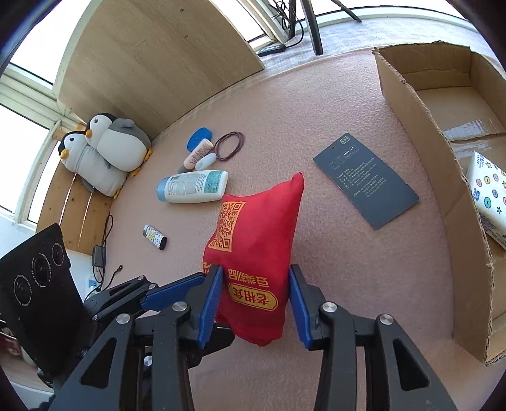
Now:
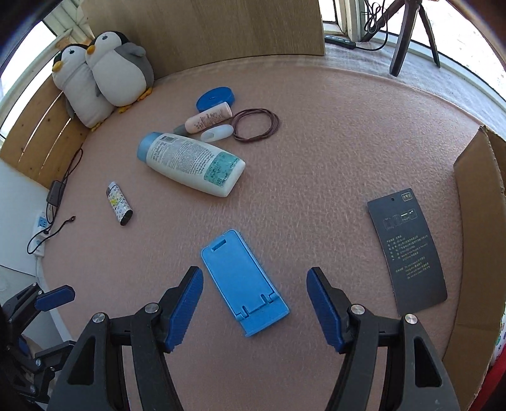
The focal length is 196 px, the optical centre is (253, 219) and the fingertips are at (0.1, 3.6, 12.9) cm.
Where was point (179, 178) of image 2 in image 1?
[189, 199]
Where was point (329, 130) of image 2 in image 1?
[276, 125]
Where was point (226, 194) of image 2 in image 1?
[221, 196]
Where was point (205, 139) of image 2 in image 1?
[198, 168]
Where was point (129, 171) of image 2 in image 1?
[155, 212]
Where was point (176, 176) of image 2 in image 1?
[187, 199]
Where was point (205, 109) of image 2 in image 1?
[193, 148]
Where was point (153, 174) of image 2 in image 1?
[172, 205]
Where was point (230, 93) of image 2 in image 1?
[206, 131]
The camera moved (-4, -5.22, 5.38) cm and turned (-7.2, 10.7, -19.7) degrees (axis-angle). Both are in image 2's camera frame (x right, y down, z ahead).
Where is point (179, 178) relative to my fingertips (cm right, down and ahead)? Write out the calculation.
Same point in image 1: (189, 199)
Lens distortion: small
Without the rotation = (189, 199) rotated by (7.2, -10.7, 19.7) degrees = (160, 142)
Shift in y = 142 - 178 = -36 px
Pixels from centre = 142 - 219 = -77 px
Depth = (focal length · move down - pixels from centre · move ahead) / shift = (196 · (-5.22) - (-77) · 5.38) / (-36) = (-1023.12 - (-414.26)) / (-36) = -608.86 / (-36) = 16.9 cm
Right of the camera ≈ -6.9 cm
Down from the camera ≈ -3.8 cm
From the fingertips = (right, down, depth) - fingertips = (-6.9, -3.8, 16.9) - (0.1, 3.6, 12.9) = (-7.0, -7.4, 4.0) cm
Between the fingers? no
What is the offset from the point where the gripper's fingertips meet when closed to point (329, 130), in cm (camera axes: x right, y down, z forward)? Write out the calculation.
Same point in image 1: (276, 125)
Lens distortion: noticeable, but triangulation still works here
Without the rotation = (276, 125) rotated by (7.2, -10.7, 19.7) degrees = (276, 103)
Shift in x = 276 - 329 = -53 px
Pixels from centre = 276 - 253 = 23 px
Depth = (focal length · move right - pixels from centre · move ahead) / shift = (196 · (-4) - 23 · 5.38) / (-53) = (-784 - 123.74) / (-53) = -907.74 / (-53) = 17.1 cm
Right of the camera ≈ 7.5 cm
Down from the camera ≈ -9.0 cm
From the fingertips = (right, down, depth) - fingertips = (7.5, -9.0, 17.1) - (0.1, 3.6, 12.9) = (7.4, -12.6, 4.2) cm
Between the fingers? no
